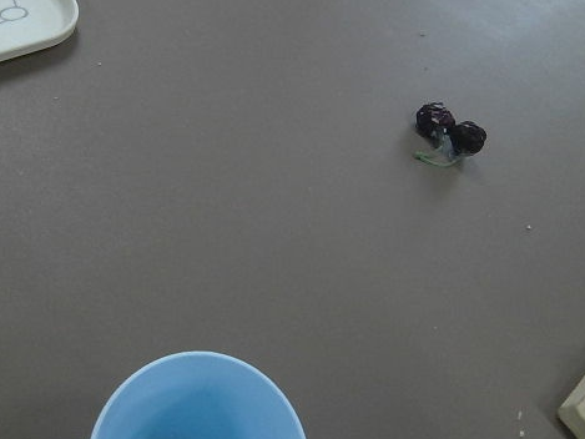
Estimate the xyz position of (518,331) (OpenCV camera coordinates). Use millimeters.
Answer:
(141, 70, 374)

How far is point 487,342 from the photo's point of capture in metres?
0.361

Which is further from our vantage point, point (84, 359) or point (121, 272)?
point (121, 272)

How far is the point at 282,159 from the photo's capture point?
0.386 m

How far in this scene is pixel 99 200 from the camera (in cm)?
32.5

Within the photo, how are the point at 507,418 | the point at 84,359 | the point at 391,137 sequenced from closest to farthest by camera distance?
the point at 84,359 → the point at 507,418 → the point at 391,137

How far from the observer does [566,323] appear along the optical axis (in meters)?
0.390

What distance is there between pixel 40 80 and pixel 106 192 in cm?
9.2

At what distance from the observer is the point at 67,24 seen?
0.382 metres

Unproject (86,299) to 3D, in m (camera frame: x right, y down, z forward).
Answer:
(-0.106, 0.042, 0.292)

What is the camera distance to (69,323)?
28.3 cm

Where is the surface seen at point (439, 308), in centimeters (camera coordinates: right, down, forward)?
(9.0, 5.5, 36.4)

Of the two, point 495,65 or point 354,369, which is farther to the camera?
point 495,65

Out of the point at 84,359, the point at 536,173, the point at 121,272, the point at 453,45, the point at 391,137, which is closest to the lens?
the point at 84,359

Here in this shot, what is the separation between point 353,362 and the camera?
1.063ft

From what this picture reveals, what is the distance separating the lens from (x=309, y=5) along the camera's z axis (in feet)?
1.592

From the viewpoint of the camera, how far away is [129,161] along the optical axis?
1.135 ft

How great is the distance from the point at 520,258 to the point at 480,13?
0.270 metres

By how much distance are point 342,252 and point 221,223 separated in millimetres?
77

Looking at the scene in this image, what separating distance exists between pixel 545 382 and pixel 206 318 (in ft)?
0.689

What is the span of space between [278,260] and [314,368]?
0.220 feet

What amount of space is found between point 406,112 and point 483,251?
12.2 centimetres

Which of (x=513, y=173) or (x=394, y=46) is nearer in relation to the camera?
(x=513, y=173)
